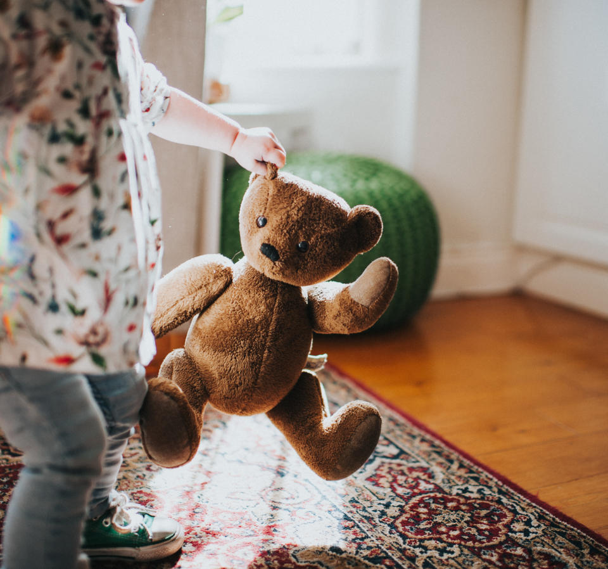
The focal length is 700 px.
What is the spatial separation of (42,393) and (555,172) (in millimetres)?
1592

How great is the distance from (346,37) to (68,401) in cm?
161

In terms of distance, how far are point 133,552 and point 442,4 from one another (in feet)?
5.05

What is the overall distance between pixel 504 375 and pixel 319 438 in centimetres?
73

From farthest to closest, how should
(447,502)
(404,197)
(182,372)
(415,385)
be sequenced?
(404,197) > (415,385) > (447,502) > (182,372)

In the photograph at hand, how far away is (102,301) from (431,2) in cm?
146

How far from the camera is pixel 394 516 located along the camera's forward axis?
889mm

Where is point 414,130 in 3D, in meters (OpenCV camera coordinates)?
(0.29, -0.41, 1.85)

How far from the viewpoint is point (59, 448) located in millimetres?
607

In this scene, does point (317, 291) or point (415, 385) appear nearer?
point (317, 291)

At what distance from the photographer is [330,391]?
1.26 m

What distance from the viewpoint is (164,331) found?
792 mm

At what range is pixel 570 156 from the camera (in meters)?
1.81

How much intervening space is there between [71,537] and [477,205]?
5.20 ft

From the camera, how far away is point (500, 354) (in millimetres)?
1528

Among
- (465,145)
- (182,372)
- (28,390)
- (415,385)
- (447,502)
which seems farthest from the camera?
(465,145)

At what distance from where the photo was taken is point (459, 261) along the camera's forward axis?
1961 millimetres

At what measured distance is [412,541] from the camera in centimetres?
83

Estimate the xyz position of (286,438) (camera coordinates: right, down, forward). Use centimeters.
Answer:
(-2, 18, 83)

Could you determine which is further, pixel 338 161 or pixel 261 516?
pixel 338 161

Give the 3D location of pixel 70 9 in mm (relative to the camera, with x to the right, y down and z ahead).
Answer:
(-204, -240, 608)

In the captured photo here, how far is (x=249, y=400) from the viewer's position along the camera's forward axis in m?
0.76
